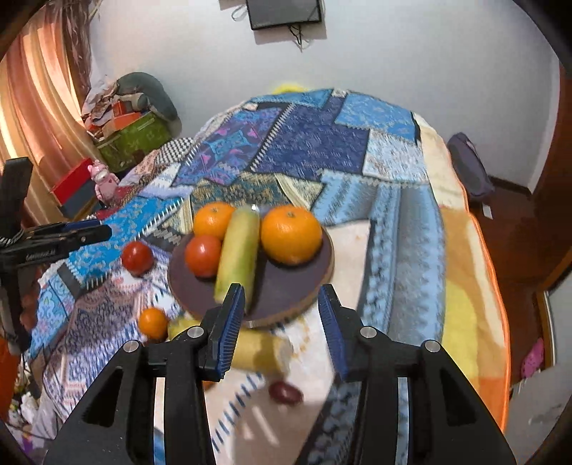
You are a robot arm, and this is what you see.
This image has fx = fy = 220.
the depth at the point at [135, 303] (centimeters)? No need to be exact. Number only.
23
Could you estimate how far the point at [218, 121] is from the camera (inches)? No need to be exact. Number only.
24
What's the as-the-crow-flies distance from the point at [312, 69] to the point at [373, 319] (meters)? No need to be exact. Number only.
1.34
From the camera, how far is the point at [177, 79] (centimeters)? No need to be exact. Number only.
115
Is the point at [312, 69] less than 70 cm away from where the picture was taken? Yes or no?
no
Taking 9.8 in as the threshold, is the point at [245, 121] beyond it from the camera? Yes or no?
yes
